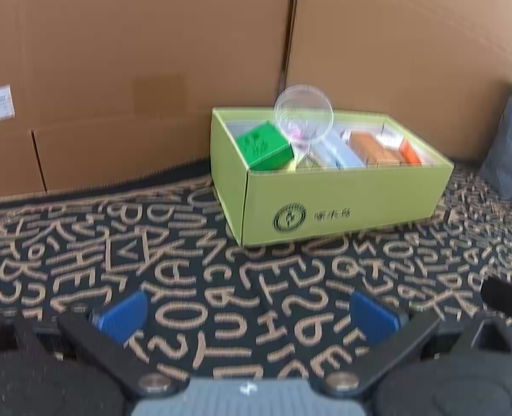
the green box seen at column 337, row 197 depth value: 12.2 inches
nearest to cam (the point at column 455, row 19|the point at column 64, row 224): The point at column 64, row 224
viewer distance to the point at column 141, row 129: 14.7 inches
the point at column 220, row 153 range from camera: 13.7 inches
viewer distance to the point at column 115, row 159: 15.0 inches
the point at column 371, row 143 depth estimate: 14.7 inches
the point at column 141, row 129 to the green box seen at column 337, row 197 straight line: 9.9 inches
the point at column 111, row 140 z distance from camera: 14.4 inches
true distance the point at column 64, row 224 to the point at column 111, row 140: 4.8 inches
